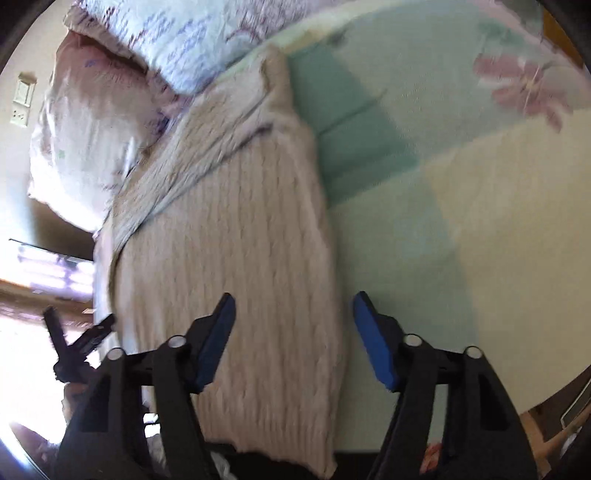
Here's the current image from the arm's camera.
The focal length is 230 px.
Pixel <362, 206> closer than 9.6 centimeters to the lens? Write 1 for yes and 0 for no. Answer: 0
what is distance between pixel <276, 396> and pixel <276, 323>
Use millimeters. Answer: 50 millimeters
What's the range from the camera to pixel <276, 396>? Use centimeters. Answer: 11.9 centimeters
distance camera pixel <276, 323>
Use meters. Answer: 0.130 meters
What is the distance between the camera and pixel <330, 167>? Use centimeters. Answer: 14.0 centimeters
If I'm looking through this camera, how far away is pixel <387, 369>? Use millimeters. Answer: 66 millimeters
